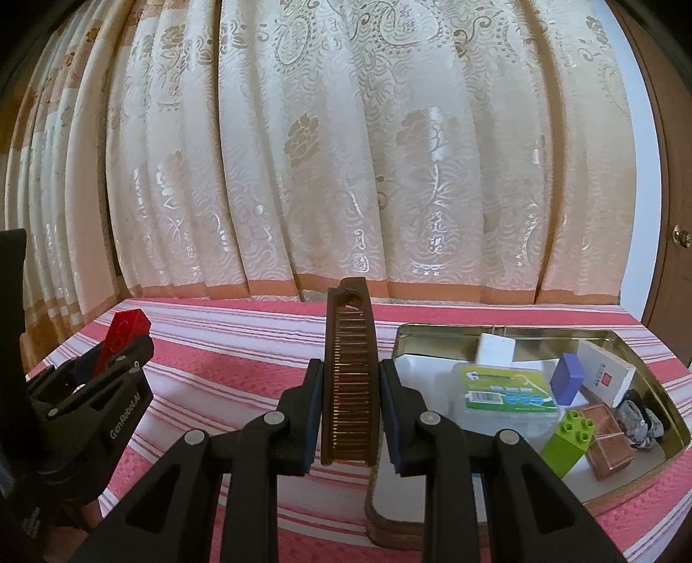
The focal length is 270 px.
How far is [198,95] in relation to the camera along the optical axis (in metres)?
0.288

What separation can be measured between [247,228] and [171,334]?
0.211 metres

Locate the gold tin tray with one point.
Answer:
(512, 332)

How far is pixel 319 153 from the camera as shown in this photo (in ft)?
1.125

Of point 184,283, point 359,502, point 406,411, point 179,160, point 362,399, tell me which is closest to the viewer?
point 406,411

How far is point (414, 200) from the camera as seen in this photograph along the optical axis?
0.360 meters

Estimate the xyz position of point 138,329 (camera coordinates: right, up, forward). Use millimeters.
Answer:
(-157, -22, 151)

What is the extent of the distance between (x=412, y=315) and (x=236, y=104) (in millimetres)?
425

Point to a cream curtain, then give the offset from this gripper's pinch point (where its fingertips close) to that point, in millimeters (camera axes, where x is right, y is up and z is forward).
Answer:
[346, 151], offset (-5, 240, 200)

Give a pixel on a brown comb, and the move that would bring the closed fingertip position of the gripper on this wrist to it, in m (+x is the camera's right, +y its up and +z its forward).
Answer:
(351, 376), offset (0.000, 0.002, -0.014)

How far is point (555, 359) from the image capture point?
0.238 metres

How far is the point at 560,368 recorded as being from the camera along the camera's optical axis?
19.6cm

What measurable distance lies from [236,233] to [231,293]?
120 mm

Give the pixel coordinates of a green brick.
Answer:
(568,437)

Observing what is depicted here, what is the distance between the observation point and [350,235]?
1.278 ft

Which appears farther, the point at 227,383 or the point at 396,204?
the point at 396,204

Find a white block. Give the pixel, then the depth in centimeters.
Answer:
[495,351], 22.1 centimeters

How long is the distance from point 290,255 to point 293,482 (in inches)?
14.04

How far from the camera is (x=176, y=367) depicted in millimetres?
278

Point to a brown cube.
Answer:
(607, 441)

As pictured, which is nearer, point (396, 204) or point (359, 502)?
point (359, 502)

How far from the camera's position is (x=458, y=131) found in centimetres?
29.6

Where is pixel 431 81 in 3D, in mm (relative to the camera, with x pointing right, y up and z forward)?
(115, 305, 266)
